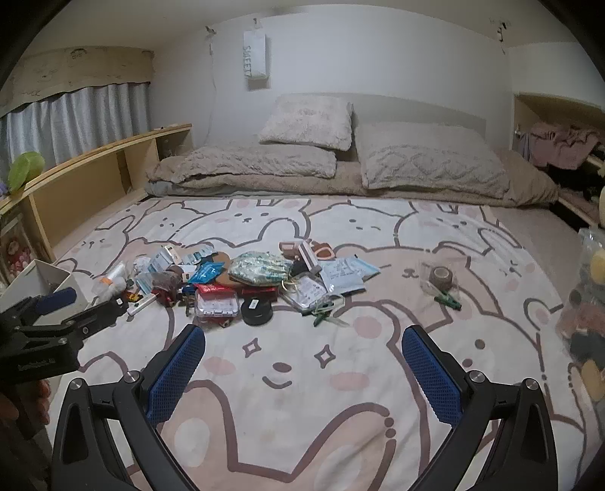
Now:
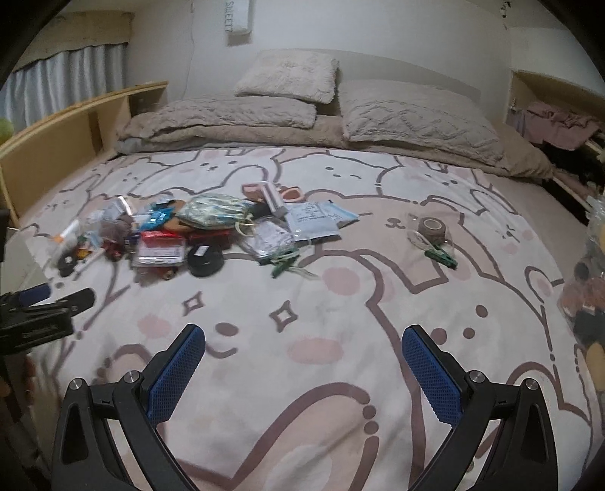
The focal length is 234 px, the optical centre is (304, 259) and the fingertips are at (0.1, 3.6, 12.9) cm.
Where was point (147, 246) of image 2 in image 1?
[204, 299]
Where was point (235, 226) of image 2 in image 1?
[280, 284]
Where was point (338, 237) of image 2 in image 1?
[363, 290]
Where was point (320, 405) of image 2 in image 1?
[353, 418]
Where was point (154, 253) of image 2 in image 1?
[212, 305]
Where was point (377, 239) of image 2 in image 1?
[395, 289]
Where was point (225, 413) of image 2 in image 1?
[284, 428]
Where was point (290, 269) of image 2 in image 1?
[327, 319]
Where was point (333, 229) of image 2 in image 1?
[359, 284]
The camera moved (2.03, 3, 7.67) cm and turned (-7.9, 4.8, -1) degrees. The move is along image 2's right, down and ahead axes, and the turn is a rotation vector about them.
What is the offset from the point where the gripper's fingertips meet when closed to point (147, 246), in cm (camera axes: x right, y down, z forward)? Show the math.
In image 1: (204, 299)
Lens distortion: too large to triangulate
Depth by eye ~ 26.0 cm
Right of the camera ~ -20.9 cm
Down from the camera ~ -1.8 cm
From the fingertips = (right, down, depth) - fingertips = (-20.9, -1.8, 26.0) - (0.1, 3.6, 12.9) = (-21.0, -5.4, 13.1) cm
Would the fingertips close on that exact spot? no
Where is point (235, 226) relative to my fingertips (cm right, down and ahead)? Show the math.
In image 1: (280, 284)
Lens distortion: too large to triangulate
Depth by eye ~ 29.8 cm
Right of the camera ~ -9.2 cm
Down from the camera ~ -4.4 cm
From the fingertips = (right, down, depth) - fingertips = (-9.2, -4.4, 29.8) - (0.1, 3.6, 12.9) = (-9.3, -8.0, 16.9) cm
Would the fingertips close on that exact spot? no
